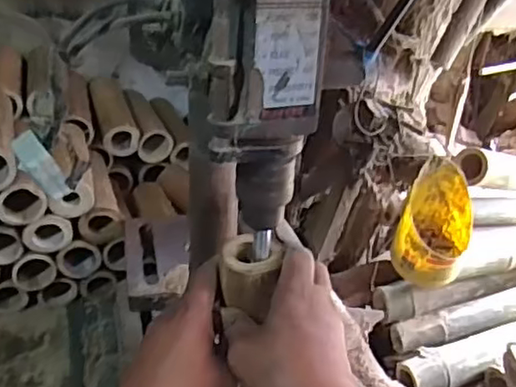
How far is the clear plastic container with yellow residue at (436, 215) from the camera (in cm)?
79.4
